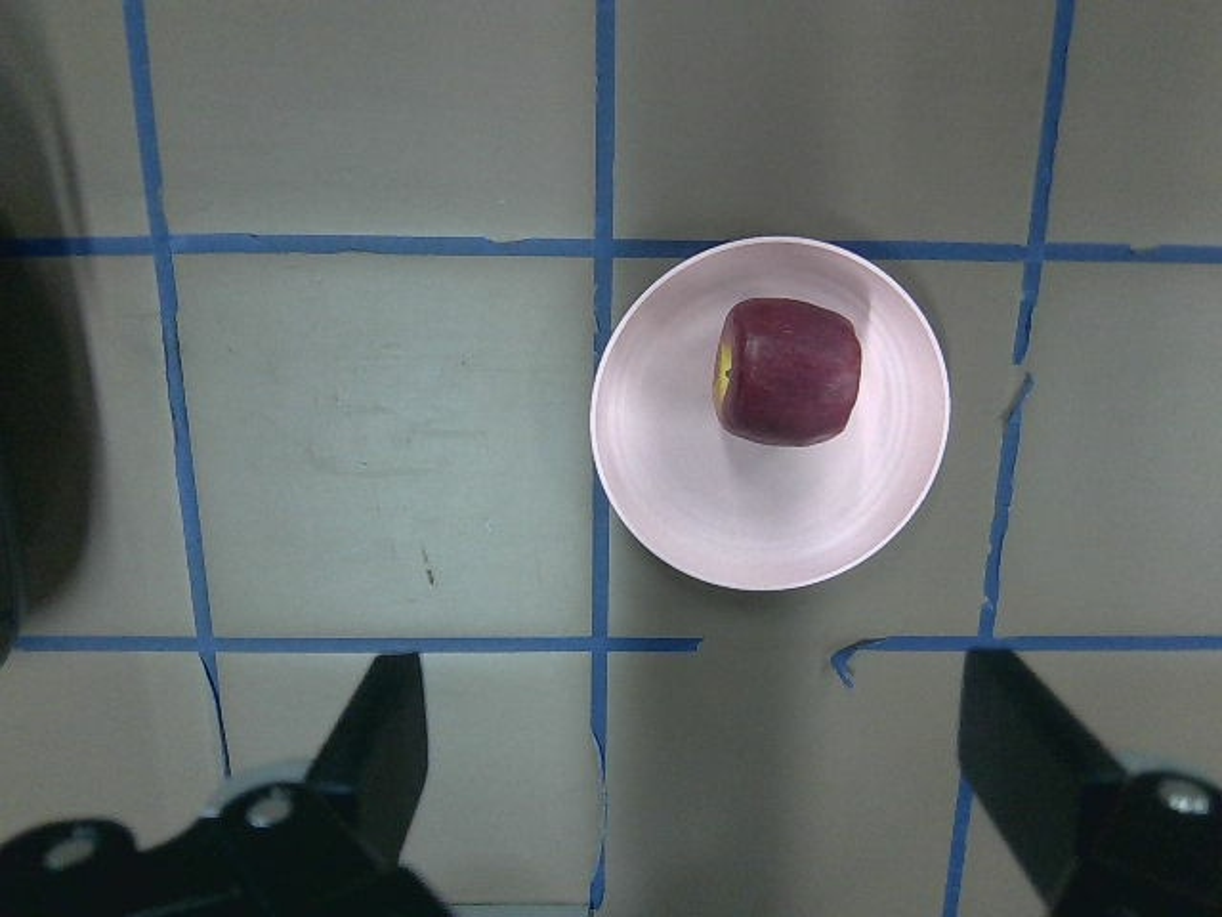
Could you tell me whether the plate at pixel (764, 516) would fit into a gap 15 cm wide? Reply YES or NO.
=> NO
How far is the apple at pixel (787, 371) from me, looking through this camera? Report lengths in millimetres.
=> 430 mm, roughly.
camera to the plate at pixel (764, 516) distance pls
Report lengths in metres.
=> Close to 0.527 m.
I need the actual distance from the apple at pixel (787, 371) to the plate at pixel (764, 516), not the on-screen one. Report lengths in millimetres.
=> 124 mm
